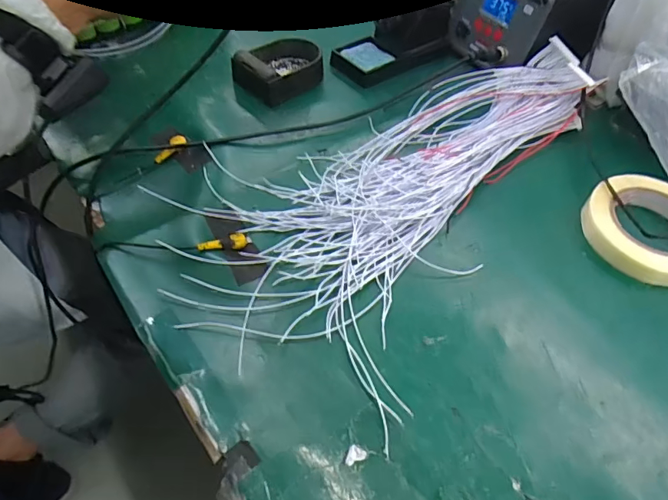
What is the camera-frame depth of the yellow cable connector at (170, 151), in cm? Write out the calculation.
Edges: (155, 163), (184, 136)
Actual size parallel to the image plane ≈ 4.1 cm
Size in pixels = √((184 − 155)² + (163 − 136)²) = 40 px
Focal length ≈ 480 px
Depth = focal length × actual size ÷ size in pixels = 480 × 4.1 ÷ 40 = 49.2 cm
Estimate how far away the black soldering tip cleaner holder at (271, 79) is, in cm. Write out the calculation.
Edges: (231, 73), (323, 73)
Actual size parallel to the image plane ≈ 11.2 cm
Size in pixels = 323 − 231 = 92 px
Depth = focal length × actual size ÷ size in pixels = 480 × 11.2 ÷ 92 = 58.4 cm
